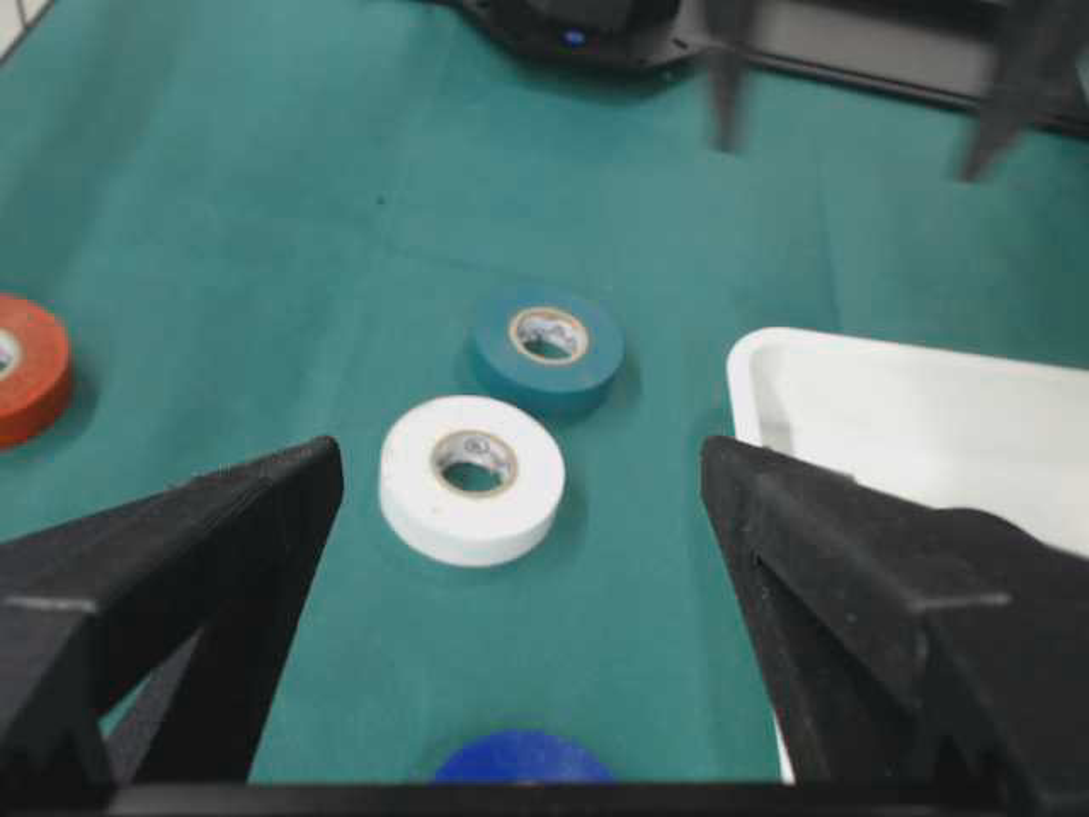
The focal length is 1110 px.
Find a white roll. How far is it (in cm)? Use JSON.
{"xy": [467, 528], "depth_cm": 42.4}
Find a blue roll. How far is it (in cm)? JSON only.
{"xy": [547, 344], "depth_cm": 51.5}
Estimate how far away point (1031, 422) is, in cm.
52.0
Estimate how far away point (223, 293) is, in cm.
50.9
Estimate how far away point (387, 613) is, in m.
0.414
